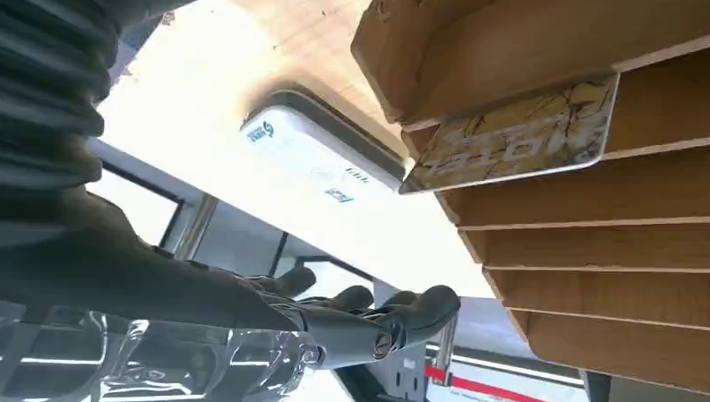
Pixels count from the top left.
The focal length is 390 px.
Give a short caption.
Robot hand near a card holder

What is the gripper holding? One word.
Nothing

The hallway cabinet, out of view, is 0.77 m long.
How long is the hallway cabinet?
The hallway cabinet is 0.77 m long.

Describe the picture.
A dark robotic hand reaches out near a pale tabletop with a white rounded device on it, beside a slotted brown wooden holder with a card sticking out.

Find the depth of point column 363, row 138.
about 0.297m

